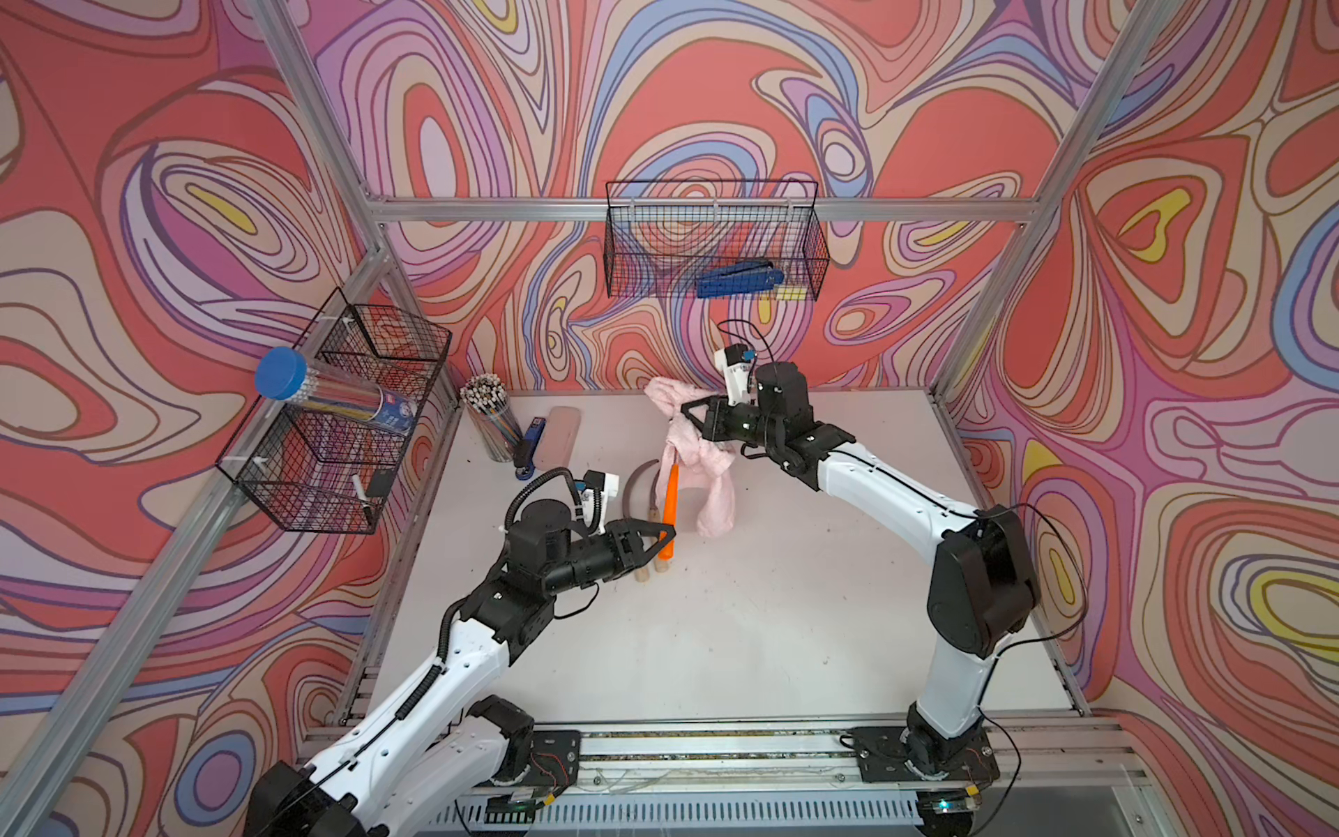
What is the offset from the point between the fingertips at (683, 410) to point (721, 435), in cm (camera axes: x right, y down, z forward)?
5.6, 4.2, -7.9
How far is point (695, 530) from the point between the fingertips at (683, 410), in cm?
21.1
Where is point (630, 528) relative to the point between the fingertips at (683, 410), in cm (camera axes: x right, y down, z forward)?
-7.3, 16.5, -17.7
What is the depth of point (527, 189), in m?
0.903
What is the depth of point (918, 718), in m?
0.668
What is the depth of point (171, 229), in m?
0.563
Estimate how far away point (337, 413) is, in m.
0.701
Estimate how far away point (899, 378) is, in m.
1.252
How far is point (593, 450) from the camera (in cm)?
111.8
